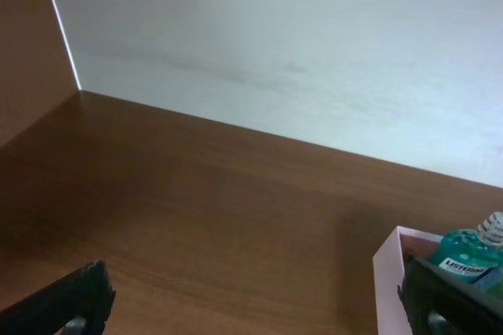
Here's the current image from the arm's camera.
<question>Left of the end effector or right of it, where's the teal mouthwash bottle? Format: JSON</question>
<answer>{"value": "right"}</answer>
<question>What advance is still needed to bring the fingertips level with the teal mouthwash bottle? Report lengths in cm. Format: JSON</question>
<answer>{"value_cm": 22.5}</answer>
